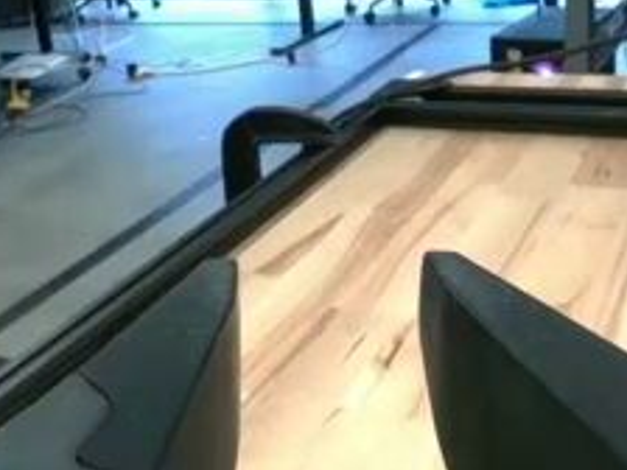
Query: Depth of the spot at (104, 334) from the viewer? (Unit: m) Answer in a sentence.
Result: Seen from the camera, the spot at (104, 334) lies at a depth of 0.51 m.
Query: Now find how far the spot at (158, 191) is from the spot at (415, 46). (Unit: m) Answer in a sentence.
Result: Measured point to point, the spot at (415, 46) and the spot at (158, 191) are 1.80 m apart.
Query: Taking the spot at (516, 250) as the reference, how far behind it is the spot at (158, 191) in depth? (Unit: m) Answer in a sentence.
Result: Taking the spot at (516, 250) as the reference, the spot at (158, 191) is farther away by 2.38 m.
Query: Give me the depth of the spot at (415, 46). (Unit: m) Answer in a sentence.
Result: The camera depth at the spot at (415, 46) is 4.27 m.
Query: How far apart, point to point, are the spot at (516, 250) and the spot at (155, 186)? (Unit: m) Answer in a sentence.
Result: distance from the spot at (516, 250) to the spot at (155, 186) is roughly 2.53 m
Query: Estimate the true distance between the spot at (104, 334) and the spot at (208, 85). (Unit: m) Answer in a sentence.
Result: The spot at (208, 85) lies at a distance from the spot at (104, 334) of about 3.65 m.
Query: Report the depth value at the spot at (96, 127). (Unit: m) Answer in a sentence.
Result: From the look of it, the spot at (96, 127) is 3.68 m from the camera.
Query: What's the distance from my viewpoint to the spot at (155, 186)? (Unit: m) Answer in a sentence.
Result: The z-distance from the camera to the spot at (155, 186) is 3.02 m.
